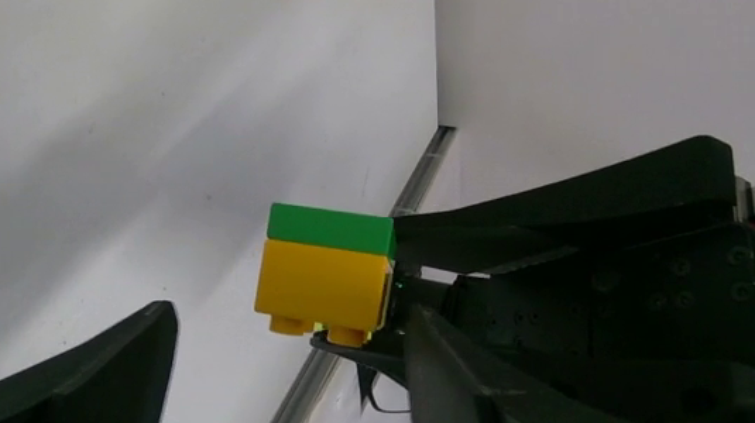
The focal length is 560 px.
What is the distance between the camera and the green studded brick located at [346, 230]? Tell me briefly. Along the camera's viewing axis, the green studded brick located at [346, 230] is 14.2 centimeters out.
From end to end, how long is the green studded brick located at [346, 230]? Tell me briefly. In real life, the green studded brick located at [346, 230] is about 3.2 centimeters long.
